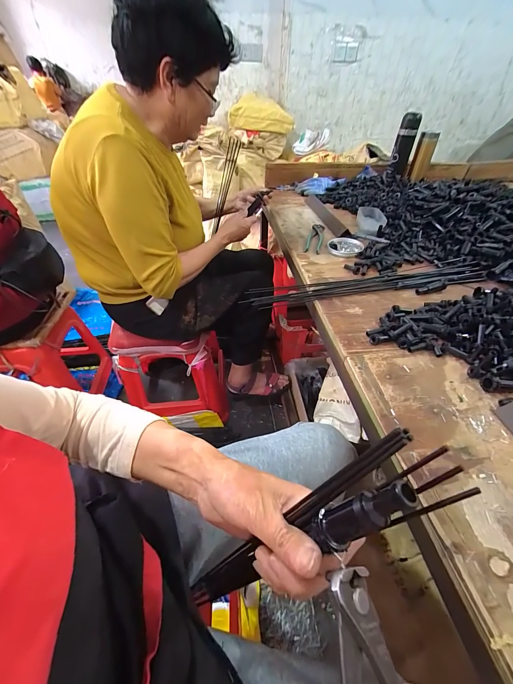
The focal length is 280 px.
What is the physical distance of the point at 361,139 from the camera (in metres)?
2.30

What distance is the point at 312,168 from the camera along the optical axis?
1027 mm

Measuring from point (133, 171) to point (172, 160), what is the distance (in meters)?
0.16

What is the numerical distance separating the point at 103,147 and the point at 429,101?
256.7cm

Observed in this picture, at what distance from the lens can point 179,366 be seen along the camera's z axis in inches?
52.60

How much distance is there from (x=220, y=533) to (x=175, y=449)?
0.17 metres

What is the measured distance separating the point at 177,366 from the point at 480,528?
3.986ft

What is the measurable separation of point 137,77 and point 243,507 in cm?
76.9

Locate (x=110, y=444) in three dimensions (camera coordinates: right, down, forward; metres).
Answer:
(-0.162, 0.113, 0.311)

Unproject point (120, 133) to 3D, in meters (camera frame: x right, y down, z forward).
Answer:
(-0.258, -0.397, 0.532)

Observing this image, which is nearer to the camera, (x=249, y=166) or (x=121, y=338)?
(x=121, y=338)

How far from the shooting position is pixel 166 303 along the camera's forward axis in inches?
30.08

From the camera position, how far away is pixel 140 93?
569 mm

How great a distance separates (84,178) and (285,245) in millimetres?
473

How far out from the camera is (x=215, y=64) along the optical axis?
1.947 feet

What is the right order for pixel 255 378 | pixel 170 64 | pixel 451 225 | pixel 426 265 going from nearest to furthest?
pixel 170 64 < pixel 426 265 < pixel 451 225 < pixel 255 378

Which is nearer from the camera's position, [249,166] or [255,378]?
[255,378]

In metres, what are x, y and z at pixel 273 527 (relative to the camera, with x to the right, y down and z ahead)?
(0.011, 0.124, 0.187)

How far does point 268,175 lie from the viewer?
3.454 ft

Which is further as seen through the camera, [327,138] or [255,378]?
[327,138]

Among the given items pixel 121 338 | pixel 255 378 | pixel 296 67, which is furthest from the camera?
pixel 296 67

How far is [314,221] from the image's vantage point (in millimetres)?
837

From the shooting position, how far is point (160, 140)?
646 mm
